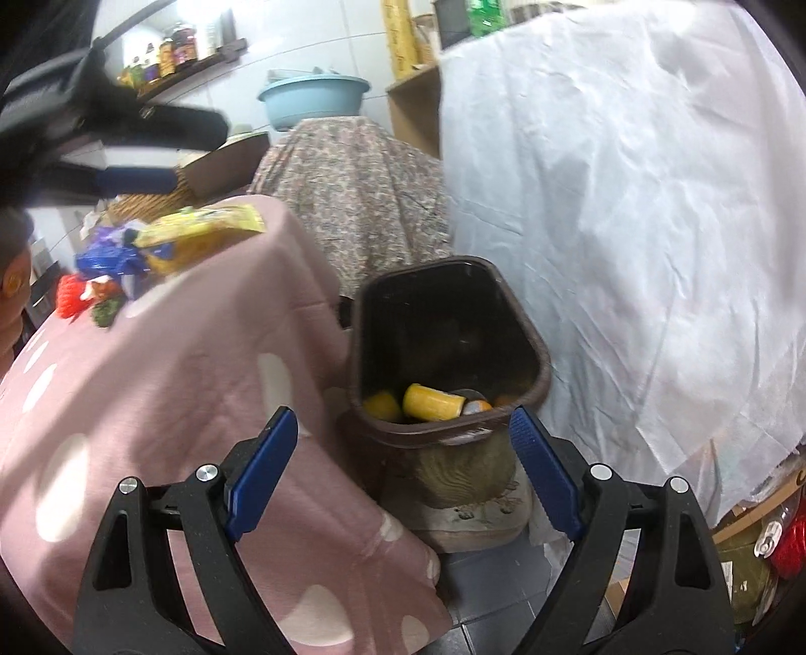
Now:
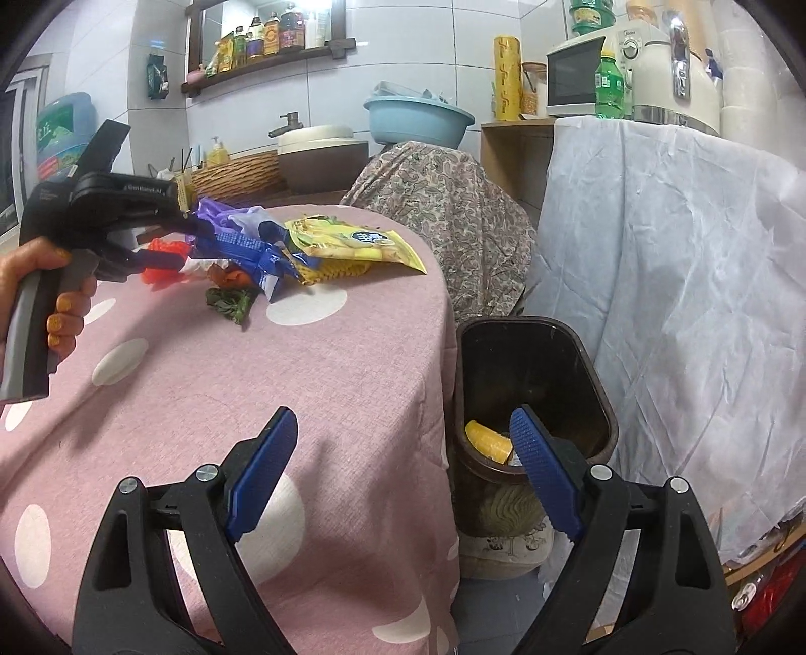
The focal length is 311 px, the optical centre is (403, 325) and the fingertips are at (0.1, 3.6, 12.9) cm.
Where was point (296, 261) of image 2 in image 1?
[152, 257]
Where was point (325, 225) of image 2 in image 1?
[178, 217]
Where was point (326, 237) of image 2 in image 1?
[169, 226]
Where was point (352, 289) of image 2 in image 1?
[197, 266]
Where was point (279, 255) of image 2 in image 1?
[133, 255]
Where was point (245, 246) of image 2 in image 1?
[108, 256]
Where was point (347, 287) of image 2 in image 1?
[194, 266]
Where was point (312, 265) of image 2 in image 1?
[166, 257]
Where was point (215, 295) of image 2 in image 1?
[96, 308]
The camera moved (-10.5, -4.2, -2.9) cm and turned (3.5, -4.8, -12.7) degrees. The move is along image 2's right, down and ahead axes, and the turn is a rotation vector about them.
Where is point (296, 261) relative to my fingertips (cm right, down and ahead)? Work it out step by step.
Match in image 1: (152, 257)
Lens distortion: too large to triangulate
Estimated depth ≈ 25.8 cm
Right of the camera ≈ -9.4 cm
Down from the camera ≈ -5.7 cm
Offset = (right, down, depth) - fingertips = (-9.4, -5.7, 25.8) - (0.1, 3.6, 12.9) = (-9.5, -9.3, 12.9) cm
Would the fingertips close on that exact spot? no
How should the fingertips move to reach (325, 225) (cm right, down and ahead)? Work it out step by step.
Match in image 1: (178, 217)
Lens distortion: too large to triangulate
Estimated depth ≈ 30.4 cm
Right of the camera ≈ -8.2 cm
Down from the camera ≈ -10.4 cm
Offset = (right, down, depth) - fingertips = (-8.2, -10.4, 30.4) - (0.1, 3.6, 12.9) = (-8.3, -14.0, 17.5) cm
Would the fingertips close on that exact spot? no
